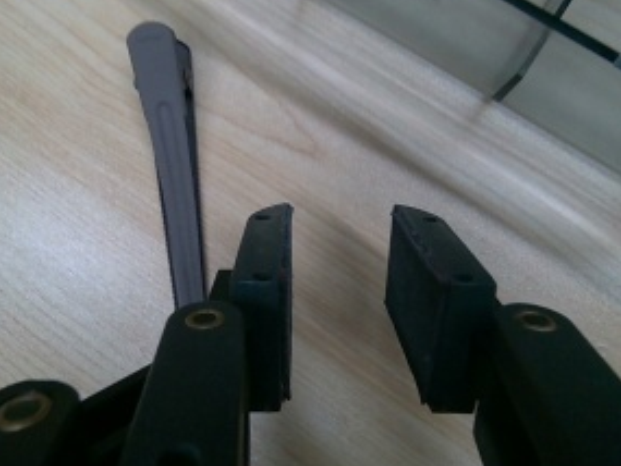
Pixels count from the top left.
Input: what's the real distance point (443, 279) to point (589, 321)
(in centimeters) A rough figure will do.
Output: Approximately 7 centimeters.
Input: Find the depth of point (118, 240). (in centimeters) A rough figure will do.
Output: 12 centimeters from the camera.
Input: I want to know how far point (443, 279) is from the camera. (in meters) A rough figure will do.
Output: Estimated at 0.07 meters.
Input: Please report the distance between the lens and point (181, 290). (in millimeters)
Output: Approximately 121 millimeters.
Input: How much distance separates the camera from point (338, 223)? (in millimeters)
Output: 123 millimeters or so.
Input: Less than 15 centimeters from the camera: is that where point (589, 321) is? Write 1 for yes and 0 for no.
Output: 1
